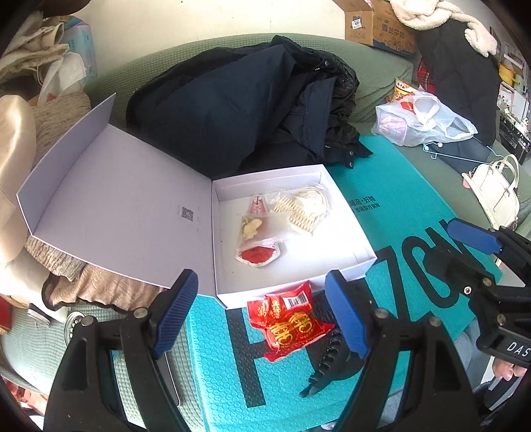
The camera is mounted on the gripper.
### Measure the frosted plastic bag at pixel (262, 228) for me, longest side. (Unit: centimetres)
8.9 cm

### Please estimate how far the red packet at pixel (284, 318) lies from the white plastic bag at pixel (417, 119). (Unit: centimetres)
72.5 cm

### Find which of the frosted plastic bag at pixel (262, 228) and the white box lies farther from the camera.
The frosted plastic bag

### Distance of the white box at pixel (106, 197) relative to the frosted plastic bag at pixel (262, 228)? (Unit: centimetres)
24.7 cm

